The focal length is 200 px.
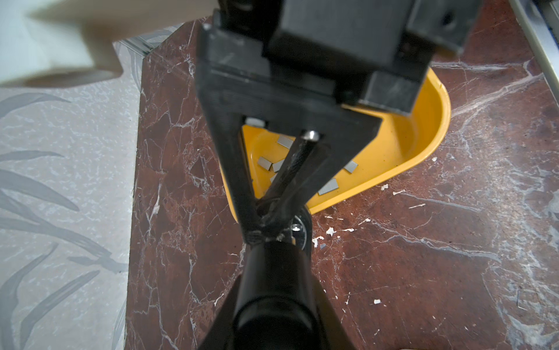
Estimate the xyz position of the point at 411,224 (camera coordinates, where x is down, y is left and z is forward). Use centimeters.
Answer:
(5.1, -14.3, 21.1)

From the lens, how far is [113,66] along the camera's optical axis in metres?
0.078

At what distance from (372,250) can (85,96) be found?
0.697m

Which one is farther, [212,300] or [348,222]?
[212,300]

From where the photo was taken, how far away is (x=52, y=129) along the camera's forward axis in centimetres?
42.8

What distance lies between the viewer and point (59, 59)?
62 millimetres

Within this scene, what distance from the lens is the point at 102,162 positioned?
0.492 m

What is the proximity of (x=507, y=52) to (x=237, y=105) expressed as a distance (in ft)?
0.948

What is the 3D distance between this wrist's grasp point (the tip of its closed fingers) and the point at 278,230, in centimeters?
2.5

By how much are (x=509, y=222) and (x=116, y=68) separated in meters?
0.301

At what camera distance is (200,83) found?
60mm

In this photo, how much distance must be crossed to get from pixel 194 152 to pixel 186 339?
316 millimetres

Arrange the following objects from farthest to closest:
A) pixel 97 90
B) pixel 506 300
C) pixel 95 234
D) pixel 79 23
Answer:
pixel 97 90 → pixel 95 234 → pixel 506 300 → pixel 79 23

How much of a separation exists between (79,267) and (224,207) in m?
0.366

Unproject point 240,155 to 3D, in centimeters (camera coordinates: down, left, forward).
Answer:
(-0.7, 1.5, 7.7)

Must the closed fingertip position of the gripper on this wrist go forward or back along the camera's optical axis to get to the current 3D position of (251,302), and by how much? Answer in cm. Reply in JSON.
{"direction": "back", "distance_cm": 3.4}

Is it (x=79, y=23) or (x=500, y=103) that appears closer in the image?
(x=79, y=23)

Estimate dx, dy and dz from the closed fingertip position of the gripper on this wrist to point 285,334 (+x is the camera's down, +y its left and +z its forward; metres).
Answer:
(-0.009, -0.003, -0.039)

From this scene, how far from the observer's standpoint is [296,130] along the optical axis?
0.073 m

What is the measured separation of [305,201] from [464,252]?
19.7 centimetres

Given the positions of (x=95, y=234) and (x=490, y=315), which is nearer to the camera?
(x=490, y=315)

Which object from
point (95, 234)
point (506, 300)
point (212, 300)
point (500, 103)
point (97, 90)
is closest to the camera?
point (506, 300)

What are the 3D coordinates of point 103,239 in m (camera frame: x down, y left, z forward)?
(0.143, 0.413, 0.462)

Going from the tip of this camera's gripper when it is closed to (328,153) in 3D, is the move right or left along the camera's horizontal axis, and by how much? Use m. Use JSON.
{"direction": "right", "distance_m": 0.021}

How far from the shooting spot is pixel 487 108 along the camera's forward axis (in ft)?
0.641

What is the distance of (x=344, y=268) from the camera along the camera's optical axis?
0.773 feet

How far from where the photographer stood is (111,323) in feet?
1.451
